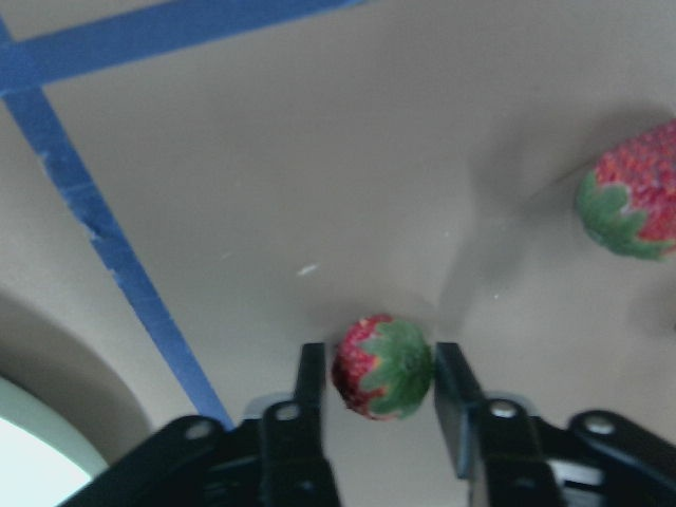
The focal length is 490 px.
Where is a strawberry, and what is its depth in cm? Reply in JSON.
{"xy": [381, 372], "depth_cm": 14.3}
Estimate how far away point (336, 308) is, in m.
0.156
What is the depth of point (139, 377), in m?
0.165
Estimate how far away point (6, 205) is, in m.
0.125
